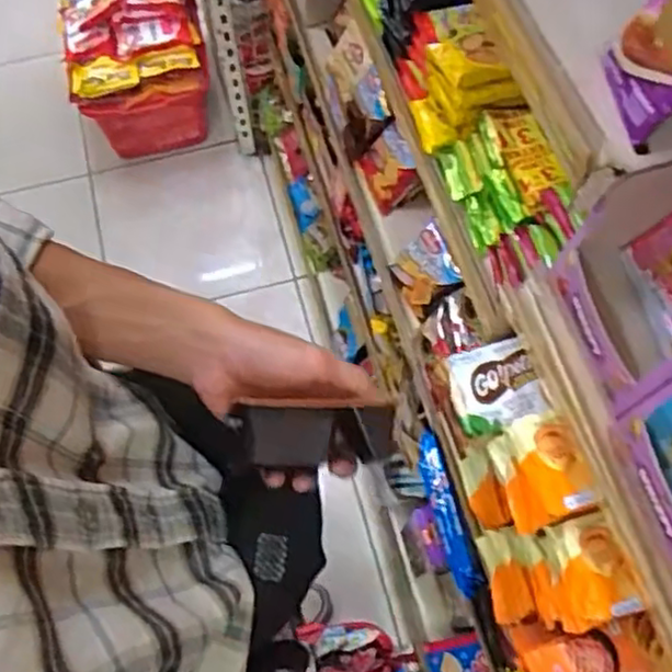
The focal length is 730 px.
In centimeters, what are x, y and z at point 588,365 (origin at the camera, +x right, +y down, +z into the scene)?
(15.9, 1.8, 46.8)

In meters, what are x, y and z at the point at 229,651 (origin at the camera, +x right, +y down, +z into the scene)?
(-0.067, 0.197, 0.464)

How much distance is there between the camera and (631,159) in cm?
39.4

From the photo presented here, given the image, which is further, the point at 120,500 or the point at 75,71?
the point at 75,71

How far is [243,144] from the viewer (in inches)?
63.84

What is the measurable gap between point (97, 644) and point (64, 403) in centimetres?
11.3

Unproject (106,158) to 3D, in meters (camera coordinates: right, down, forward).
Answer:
(-0.536, -0.415, 1.687)

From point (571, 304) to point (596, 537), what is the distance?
16.7 centimetres

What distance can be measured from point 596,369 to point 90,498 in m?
0.306

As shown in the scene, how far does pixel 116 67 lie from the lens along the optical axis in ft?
4.734

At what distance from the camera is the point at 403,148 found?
2.820 feet

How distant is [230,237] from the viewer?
1.606 m

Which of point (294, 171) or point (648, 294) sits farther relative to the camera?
point (294, 171)

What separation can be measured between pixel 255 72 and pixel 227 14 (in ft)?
0.670

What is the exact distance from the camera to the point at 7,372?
0.315m

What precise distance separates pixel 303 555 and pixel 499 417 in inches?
7.31

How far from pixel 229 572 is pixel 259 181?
4.085 feet

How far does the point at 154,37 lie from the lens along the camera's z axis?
4.684ft

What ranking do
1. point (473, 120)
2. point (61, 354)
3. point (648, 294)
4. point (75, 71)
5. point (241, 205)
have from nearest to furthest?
point (61, 354), point (648, 294), point (473, 120), point (75, 71), point (241, 205)

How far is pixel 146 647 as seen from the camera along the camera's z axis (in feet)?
1.158

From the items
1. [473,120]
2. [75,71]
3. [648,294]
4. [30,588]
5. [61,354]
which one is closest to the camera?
[30,588]

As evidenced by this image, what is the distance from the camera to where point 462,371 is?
56.3 cm

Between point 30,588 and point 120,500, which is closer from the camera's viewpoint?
point 30,588
